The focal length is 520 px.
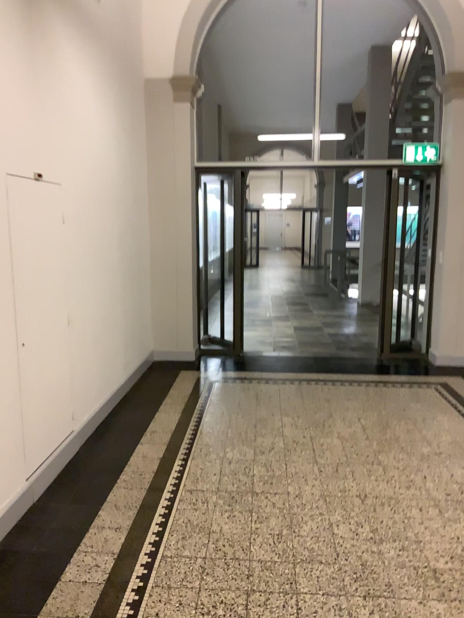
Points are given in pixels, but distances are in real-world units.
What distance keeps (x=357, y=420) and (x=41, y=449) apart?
223cm

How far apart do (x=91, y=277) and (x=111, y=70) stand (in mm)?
1836

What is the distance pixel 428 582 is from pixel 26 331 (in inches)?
87.8

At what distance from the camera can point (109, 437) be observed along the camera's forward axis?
3.61 m

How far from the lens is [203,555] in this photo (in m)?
2.32

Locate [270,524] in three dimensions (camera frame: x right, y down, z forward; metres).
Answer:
(0.20, 1.10, 2.56)

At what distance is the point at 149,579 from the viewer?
7.12 feet

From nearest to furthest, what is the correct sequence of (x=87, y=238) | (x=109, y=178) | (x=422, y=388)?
(x=87, y=238), (x=109, y=178), (x=422, y=388)

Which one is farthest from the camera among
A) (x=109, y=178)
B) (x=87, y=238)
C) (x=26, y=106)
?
(x=109, y=178)

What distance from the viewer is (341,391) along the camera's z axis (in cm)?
452

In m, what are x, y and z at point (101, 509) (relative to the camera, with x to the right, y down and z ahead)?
(-0.67, 1.07, 2.68)

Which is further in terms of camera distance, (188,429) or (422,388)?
(422,388)

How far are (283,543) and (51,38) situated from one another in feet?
9.99

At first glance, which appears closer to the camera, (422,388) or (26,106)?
(26,106)

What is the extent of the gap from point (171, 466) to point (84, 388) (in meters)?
0.92

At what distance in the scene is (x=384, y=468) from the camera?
122 inches

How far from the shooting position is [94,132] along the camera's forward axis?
3861 millimetres

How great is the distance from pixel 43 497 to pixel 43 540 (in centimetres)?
43

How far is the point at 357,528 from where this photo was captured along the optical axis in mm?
2508

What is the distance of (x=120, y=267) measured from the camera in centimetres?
462

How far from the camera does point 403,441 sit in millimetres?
3480

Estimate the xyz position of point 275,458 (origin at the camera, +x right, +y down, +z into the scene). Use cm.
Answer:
(28, 99, 326)

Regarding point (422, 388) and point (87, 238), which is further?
point (422, 388)
